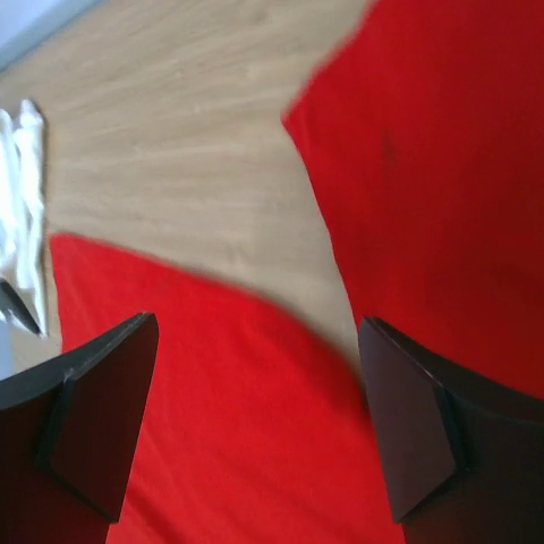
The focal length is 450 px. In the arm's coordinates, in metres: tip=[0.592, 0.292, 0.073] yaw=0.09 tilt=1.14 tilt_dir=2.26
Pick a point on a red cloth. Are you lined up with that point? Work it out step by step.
Red cloth: pixel (459, 135)
Where the gripper would land if lowered vertically: (353, 313)
Error right in the image ≈ 0.046 m
Error up in the image ≈ 0.063 m
Image right, in the arm's axes = (cos(yaw), sin(yaw)) = (cos(0.09), sin(0.09)) = (0.996, 0.090)
Image up, in the arm's axes = (-sin(yaw), cos(yaw)) = (-0.090, 0.996)
Move = error right × image right + error up × image up = 0.046 × (0.996, 0.090) + 0.063 × (-0.090, 0.996) = (0.040, 0.067) m
New position = tip + move = (0.592, 0.292) + (0.040, 0.067) = (0.632, 0.359) m
Distance to move = √(0.040² + 0.067²) = 0.078 m
Lined up (within 0.02 m)? 0.078 ≥ 0.02, so no
